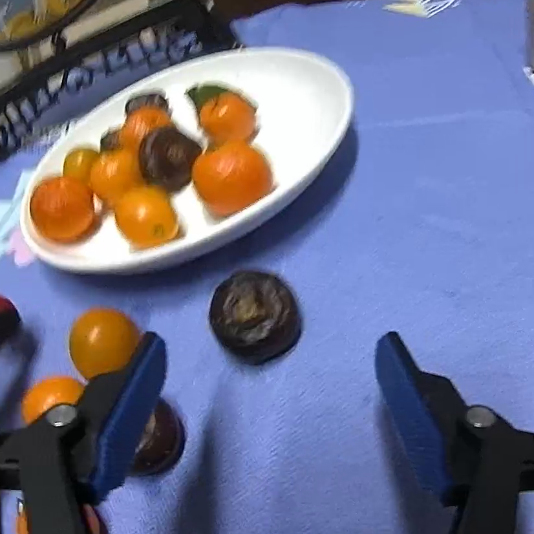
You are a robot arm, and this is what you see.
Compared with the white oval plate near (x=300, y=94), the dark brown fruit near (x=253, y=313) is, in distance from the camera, closer.
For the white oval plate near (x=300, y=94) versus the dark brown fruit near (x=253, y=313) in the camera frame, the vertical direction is up.
